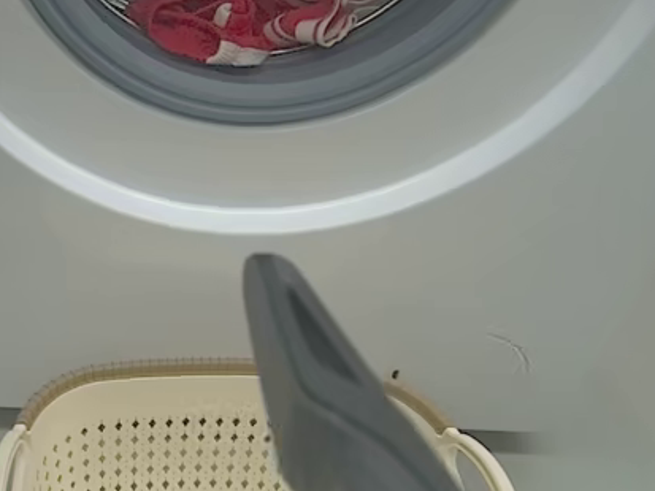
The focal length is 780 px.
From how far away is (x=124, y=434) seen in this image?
0.521 meters

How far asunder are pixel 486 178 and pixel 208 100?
6.83 inches

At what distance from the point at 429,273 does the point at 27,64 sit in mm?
296

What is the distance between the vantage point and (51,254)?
50.2 centimetres

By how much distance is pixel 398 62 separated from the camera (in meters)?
0.481

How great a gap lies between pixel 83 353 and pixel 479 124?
0.310m

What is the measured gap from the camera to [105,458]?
1.720 ft

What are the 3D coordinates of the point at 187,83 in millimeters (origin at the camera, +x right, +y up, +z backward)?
(-81, 96, -468)

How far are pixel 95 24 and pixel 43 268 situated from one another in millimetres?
175

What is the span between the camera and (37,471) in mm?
462

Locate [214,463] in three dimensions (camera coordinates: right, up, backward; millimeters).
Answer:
(-78, -151, -559)

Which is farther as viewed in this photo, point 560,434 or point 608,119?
point 560,434

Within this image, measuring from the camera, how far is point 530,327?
0.609 m

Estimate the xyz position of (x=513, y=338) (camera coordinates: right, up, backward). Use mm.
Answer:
(120, -63, -613)

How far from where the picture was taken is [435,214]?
533 mm

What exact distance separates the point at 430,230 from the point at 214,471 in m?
0.218

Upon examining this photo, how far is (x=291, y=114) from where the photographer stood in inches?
19.26

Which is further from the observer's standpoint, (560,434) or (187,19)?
(560,434)

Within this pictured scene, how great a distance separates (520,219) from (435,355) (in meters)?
0.124

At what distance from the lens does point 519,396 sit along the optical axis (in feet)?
2.141
